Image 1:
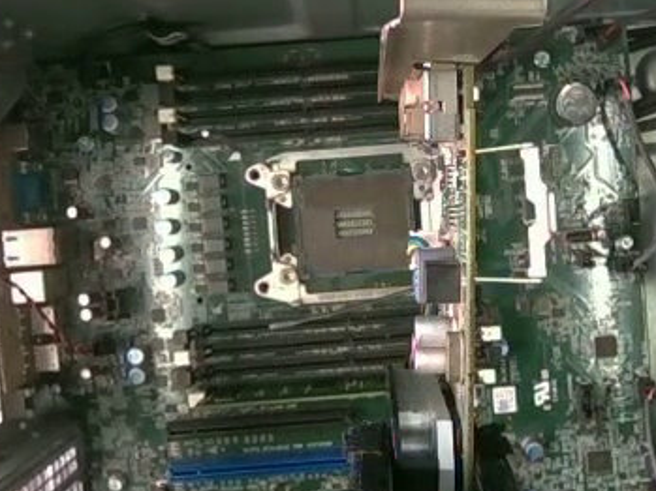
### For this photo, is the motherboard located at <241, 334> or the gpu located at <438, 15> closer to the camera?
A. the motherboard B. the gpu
B.

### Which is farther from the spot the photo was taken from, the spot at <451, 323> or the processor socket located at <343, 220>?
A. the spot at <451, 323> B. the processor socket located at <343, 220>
B.

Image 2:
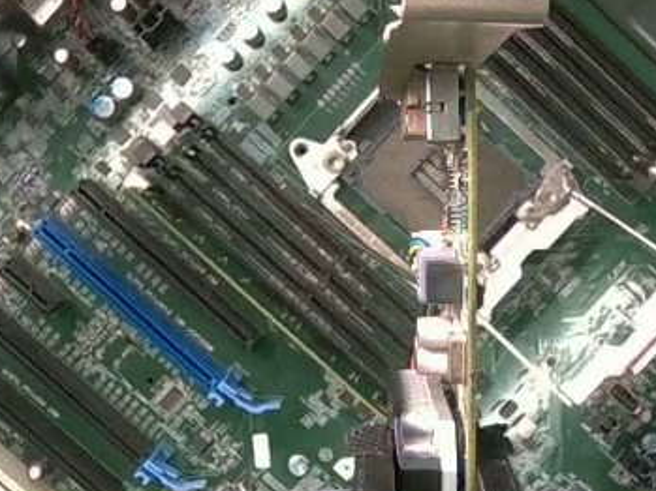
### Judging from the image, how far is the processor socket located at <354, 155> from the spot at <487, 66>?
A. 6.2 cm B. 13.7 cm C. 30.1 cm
A.

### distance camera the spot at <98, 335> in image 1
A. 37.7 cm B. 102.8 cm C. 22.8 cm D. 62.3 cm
A.

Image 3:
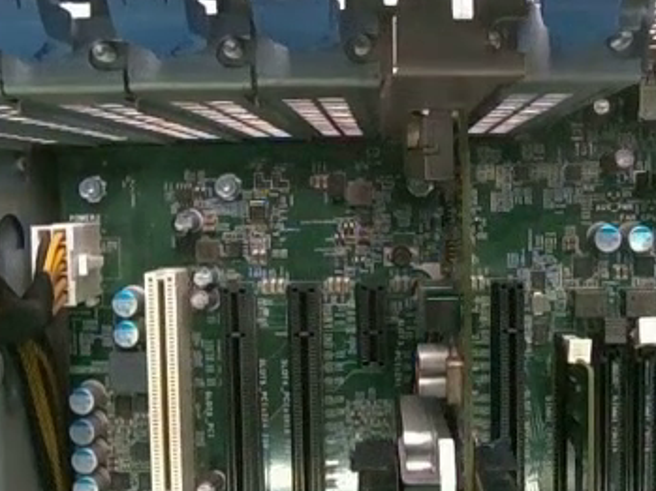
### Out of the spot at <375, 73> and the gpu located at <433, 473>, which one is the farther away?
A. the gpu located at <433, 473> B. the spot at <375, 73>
A.

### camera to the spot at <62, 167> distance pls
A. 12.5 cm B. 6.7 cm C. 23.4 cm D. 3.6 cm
C.

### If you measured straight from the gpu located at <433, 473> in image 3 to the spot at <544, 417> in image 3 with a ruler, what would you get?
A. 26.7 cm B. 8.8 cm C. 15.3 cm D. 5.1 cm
B.

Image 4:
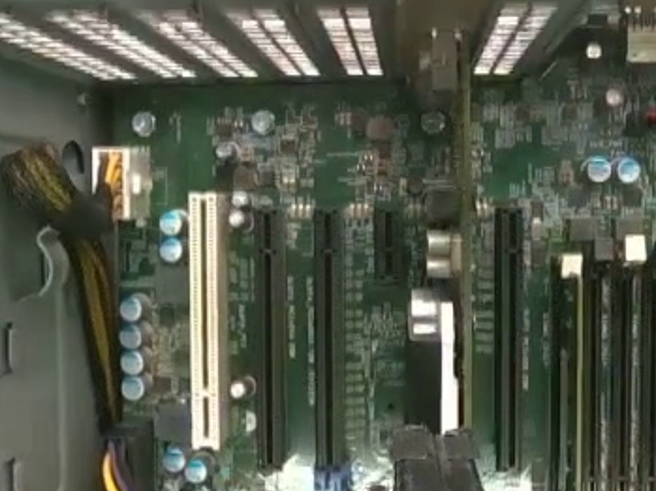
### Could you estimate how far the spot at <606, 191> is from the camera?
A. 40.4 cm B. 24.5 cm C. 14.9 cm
B.

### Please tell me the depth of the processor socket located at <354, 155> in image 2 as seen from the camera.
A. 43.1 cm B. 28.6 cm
B.

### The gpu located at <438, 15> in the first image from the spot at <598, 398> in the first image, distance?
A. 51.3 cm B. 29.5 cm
B.

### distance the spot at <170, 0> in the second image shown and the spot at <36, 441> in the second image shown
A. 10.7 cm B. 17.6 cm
B.

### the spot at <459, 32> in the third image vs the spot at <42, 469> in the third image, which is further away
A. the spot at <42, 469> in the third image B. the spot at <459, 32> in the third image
A.

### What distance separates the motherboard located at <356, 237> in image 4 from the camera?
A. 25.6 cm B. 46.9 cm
A.

